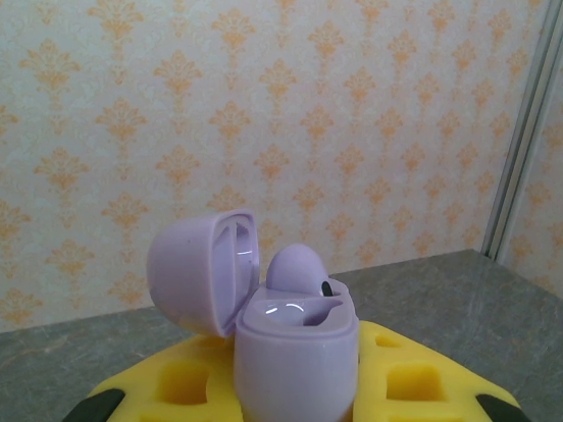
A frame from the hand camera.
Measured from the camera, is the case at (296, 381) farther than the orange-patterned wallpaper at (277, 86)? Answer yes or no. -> No.
